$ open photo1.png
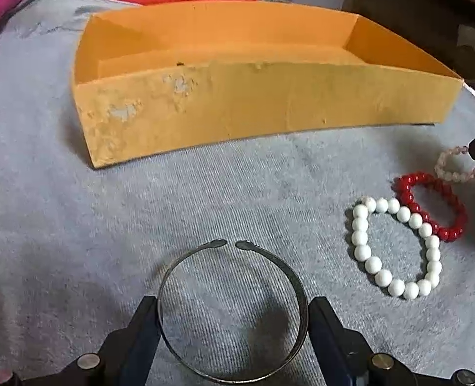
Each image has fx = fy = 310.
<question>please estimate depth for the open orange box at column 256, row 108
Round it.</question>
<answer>About 20 cm</answer>
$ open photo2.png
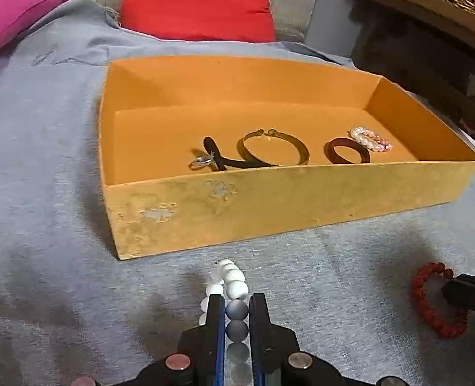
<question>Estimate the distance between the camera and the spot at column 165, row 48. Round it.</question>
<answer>About 49 cm</answer>
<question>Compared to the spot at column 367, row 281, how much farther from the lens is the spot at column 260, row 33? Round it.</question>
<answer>About 52 cm</answer>
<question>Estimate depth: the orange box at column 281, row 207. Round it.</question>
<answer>About 19 cm</answer>
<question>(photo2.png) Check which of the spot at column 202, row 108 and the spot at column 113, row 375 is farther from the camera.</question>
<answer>The spot at column 202, row 108</answer>
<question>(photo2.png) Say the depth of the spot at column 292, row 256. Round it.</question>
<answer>About 20 cm</answer>
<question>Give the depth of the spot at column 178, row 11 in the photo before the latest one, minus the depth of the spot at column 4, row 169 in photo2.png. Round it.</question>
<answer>8 cm</answer>
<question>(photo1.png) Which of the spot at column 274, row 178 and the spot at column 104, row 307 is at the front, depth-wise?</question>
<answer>The spot at column 104, row 307</answer>
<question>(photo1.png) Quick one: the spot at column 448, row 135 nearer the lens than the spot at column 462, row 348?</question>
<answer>No</answer>
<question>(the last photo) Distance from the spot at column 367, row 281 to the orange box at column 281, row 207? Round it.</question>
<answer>About 8 cm</answer>
